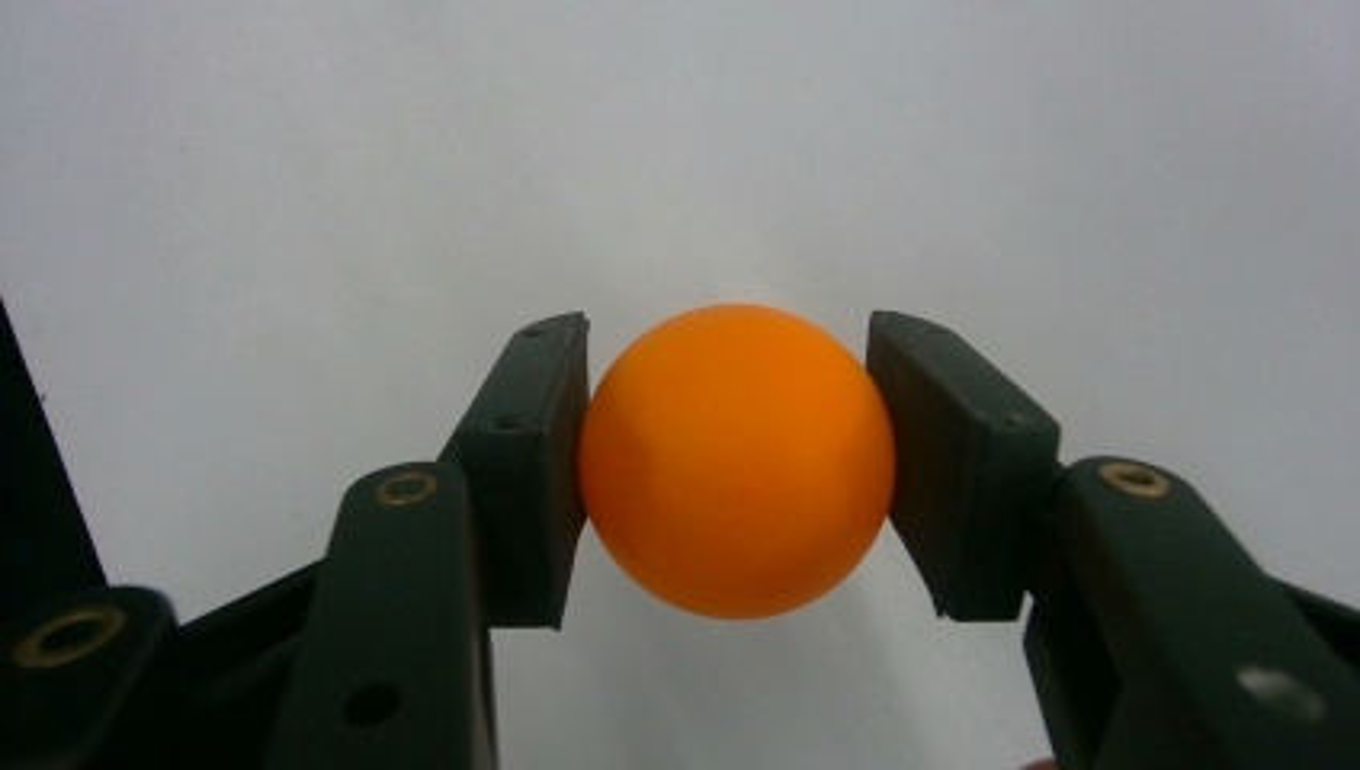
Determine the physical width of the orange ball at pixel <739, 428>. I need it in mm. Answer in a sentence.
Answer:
The orange ball at pixel <739, 428> has a width of 42 millimeters.
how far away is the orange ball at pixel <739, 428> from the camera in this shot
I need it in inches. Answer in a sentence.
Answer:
In this image, the depth of the orange ball at pixel <739, 428> is roughly 3.5 inches.
